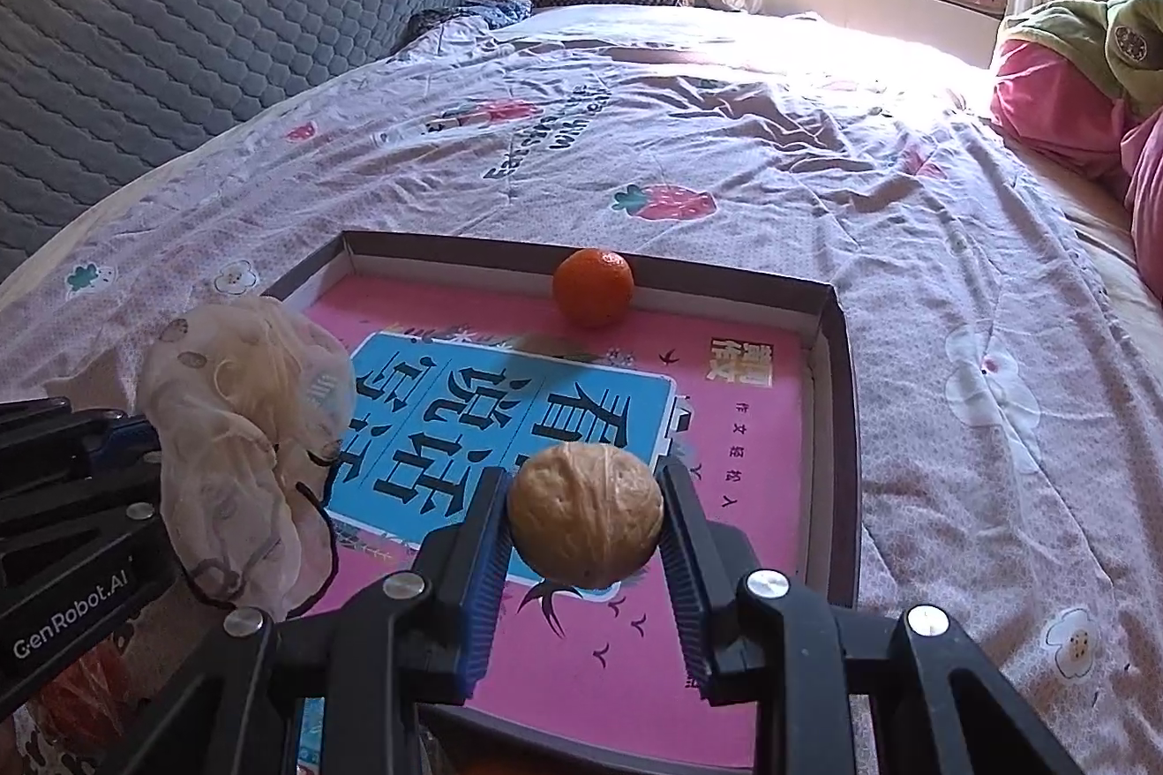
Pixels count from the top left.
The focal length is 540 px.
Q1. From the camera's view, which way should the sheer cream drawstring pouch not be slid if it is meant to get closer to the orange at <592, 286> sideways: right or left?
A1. left

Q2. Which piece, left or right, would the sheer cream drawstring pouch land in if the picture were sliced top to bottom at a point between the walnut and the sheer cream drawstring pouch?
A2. left

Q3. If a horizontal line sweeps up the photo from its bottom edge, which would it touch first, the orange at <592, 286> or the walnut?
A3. the walnut

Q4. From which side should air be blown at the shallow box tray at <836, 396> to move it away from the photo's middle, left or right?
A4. left

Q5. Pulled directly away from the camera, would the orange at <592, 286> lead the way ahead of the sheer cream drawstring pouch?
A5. yes

